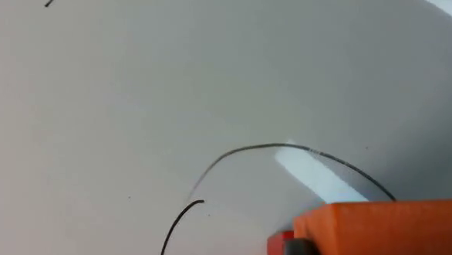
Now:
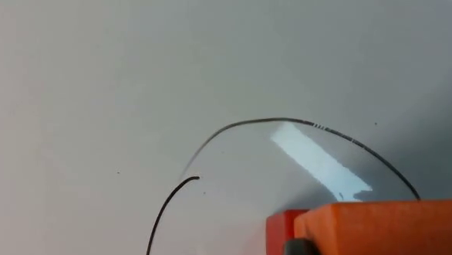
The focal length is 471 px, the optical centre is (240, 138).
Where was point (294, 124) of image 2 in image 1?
[290, 149]
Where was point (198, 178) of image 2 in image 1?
[203, 201]
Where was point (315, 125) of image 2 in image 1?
[310, 150]
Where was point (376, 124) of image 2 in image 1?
[367, 146]
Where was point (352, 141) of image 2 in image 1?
[345, 164]
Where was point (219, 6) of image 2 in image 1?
[219, 40]
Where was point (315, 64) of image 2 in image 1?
[309, 92]
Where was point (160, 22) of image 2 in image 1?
[165, 56]
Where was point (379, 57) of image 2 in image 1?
[369, 84]
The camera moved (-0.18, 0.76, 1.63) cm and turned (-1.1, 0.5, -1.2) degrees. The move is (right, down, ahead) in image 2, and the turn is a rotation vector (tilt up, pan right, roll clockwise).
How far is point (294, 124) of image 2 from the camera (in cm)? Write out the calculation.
Same point in image 1: (290, 149)
Lens distortion: small
Without the rotation = (290, 149) rotated by (1.1, -0.5, 1.2) degrees = (286, 141)
Parallax in y = 141 - 124 = 17 px
Pixels from centre = 141 - 138 = 3 px
Depth = (focal length · move down - pixels from centre · move ahead) / parallax = (471 · 0.76 - 3 · 1.63) / 17 = (357.96 - 4.89) / 17 = 353.07 / 17 = 20.8 cm
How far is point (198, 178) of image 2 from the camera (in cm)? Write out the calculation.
Same point in image 1: (203, 201)
Lens distortion: small
Without the rotation = (203, 201) rotated by (1.1, -0.5, 1.2) degrees = (198, 191)
Parallax in y = 191 - 178 = 13 px
Pixels from centre = 191 - 138 = 53 px
Depth = (focal length · move down - pixels from centre · move ahead) / parallax = (471 · 0.76 - 53 · 1.63) / 13 = (357.96 - 86.39) / 13 = 271.57 / 13 = 20.9 cm
